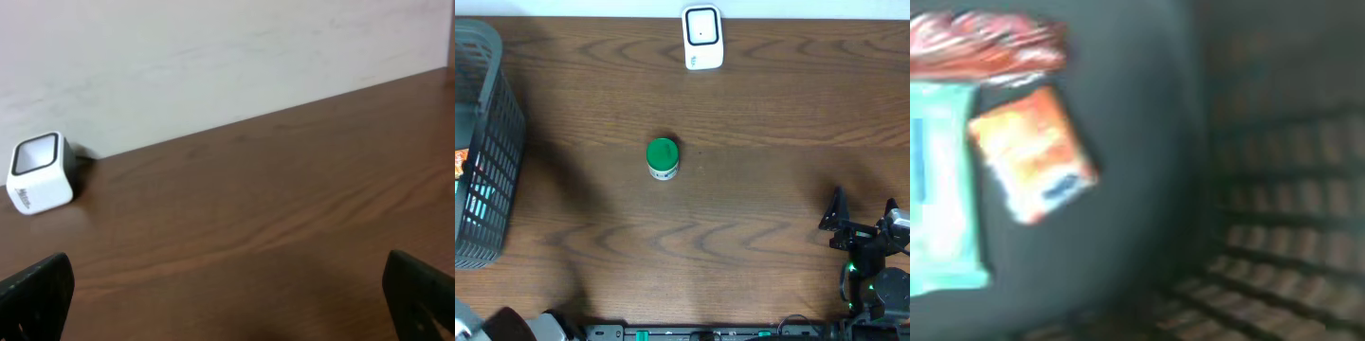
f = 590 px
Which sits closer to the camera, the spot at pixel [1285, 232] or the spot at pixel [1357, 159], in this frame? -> spot at pixel [1357, 159]
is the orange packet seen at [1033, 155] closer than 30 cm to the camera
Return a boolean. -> False
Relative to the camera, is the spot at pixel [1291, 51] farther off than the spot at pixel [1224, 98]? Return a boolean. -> False
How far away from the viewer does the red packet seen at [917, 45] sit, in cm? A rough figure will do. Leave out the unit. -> 34
